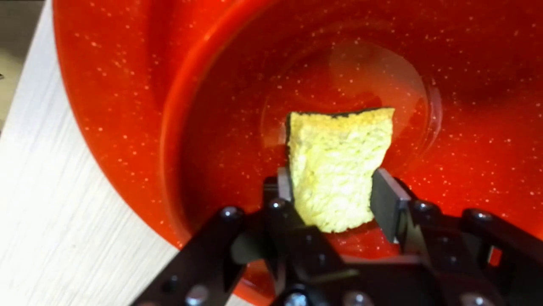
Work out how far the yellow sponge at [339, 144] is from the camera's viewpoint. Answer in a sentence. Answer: The estimated depth of the yellow sponge at [339, 144] from the camera is 155 mm.
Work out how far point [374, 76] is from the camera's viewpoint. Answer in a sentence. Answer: The estimated depth of point [374, 76] from the camera is 161 mm.
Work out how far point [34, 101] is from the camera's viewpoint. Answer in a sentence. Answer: The estimated depth of point [34, 101] from the camera is 158 mm.
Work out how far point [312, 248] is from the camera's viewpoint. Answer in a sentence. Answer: The estimated depth of point [312, 248] from the camera is 94 mm.
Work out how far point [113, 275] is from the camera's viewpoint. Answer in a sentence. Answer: The estimated depth of point [113, 275] from the camera is 212 mm.
